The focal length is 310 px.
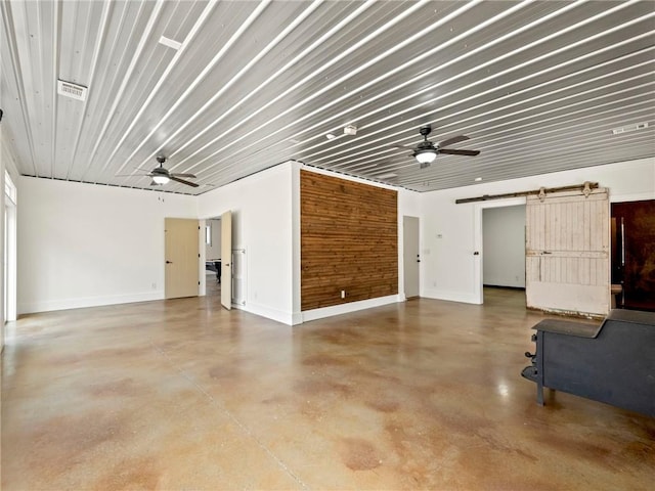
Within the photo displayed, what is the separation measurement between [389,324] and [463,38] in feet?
13.9

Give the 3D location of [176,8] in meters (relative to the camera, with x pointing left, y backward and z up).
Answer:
(0.98, -2.03, 1.54)

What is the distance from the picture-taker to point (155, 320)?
5.73 meters

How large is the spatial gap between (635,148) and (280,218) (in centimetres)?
575

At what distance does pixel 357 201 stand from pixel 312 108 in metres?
3.35

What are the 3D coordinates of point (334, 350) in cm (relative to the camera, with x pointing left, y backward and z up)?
(-9, -407, -137)

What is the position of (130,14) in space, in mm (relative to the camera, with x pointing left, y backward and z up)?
(1325, -2092, 1553)

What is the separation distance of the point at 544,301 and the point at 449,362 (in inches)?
162

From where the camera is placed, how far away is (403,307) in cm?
691

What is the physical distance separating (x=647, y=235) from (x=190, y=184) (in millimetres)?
9330

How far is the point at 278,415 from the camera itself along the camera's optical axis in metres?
2.49

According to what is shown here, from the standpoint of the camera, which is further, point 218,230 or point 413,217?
point 218,230

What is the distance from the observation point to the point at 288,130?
13.3ft

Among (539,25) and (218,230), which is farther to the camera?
(218,230)

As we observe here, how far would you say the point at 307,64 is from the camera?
2.62 meters

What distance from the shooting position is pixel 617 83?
9.55 feet

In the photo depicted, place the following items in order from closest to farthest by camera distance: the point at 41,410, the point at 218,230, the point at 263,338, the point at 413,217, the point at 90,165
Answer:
the point at 41,410 → the point at 263,338 → the point at 90,165 → the point at 413,217 → the point at 218,230

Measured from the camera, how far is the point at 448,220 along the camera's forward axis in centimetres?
796

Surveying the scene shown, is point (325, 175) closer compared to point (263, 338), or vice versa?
point (263, 338)

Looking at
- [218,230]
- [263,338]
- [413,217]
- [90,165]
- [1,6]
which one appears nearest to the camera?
[1,6]

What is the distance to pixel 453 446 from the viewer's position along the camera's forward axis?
2.10m

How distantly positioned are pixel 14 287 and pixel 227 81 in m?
6.13

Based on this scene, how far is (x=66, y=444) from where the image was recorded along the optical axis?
6.99 feet
